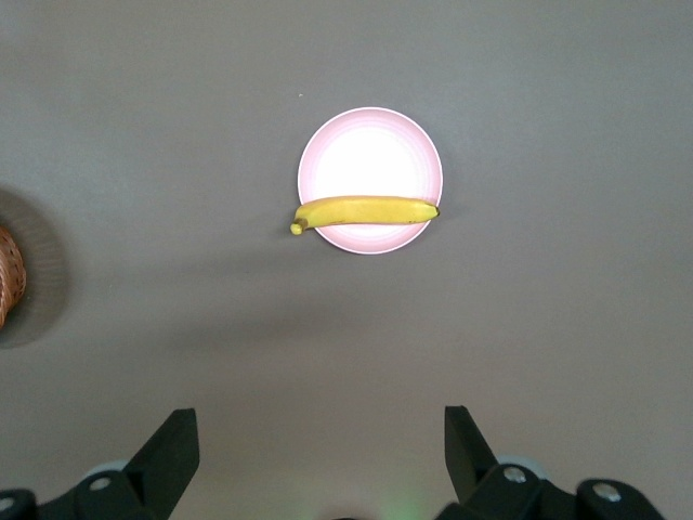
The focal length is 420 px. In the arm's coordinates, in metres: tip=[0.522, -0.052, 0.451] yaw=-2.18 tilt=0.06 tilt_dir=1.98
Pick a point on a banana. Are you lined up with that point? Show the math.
Banana: pixel (352, 208)
Spot straight below the gripper: (348, 251)
Gap right in the picture ≈ 0.006 m
Gap up in the picture ≈ 0.061 m
Picture right, in the arm's axes = (cos(yaw), sin(yaw)) = (cos(-2.18), sin(-2.18)) = (-0.572, -0.820)
Picture up, in the arm's axes = (-sin(yaw), cos(yaw)) = (0.820, -0.572)
Move = gap right × picture right + gap up × picture up = 0.006 × (-0.572, -0.820) + 0.061 × (0.820, -0.572) = (0.047, -0.040) m
New position = tip + move = (0.522, -0.052) + (0.047, -0.040) = (0.569, -0.092) m
Length of the move = √(0.047² + (-0.040)²) = 0.062 m
Lined up (within 0.02 m)? 0.062 ≥ 0.02, so no
